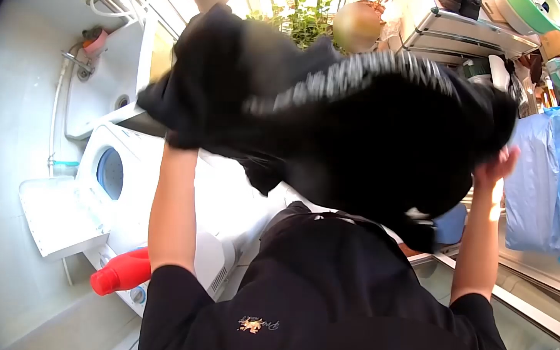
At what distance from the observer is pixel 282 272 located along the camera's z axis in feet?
1.020

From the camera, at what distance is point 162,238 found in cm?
35.6

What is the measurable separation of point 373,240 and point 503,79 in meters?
1.065

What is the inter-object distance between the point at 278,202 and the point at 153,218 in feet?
3.957

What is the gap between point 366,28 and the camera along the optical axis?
3.330ft

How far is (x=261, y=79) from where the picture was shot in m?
0.251

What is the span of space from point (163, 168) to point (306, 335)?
1.026ft

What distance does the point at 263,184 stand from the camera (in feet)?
2.241

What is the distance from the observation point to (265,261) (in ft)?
1.216

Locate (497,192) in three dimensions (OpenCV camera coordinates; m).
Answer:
(0.402, 0.029, 0.303)

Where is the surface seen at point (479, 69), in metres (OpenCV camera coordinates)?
(0.969, -0.559, 0.789)

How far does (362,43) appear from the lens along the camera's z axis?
3.542 ft

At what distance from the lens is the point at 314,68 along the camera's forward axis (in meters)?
0.254

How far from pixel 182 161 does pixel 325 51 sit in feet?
0.851

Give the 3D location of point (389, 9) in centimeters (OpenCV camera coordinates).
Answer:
(49.6, -82.9, 86.1)

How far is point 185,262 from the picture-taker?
0.368 meters
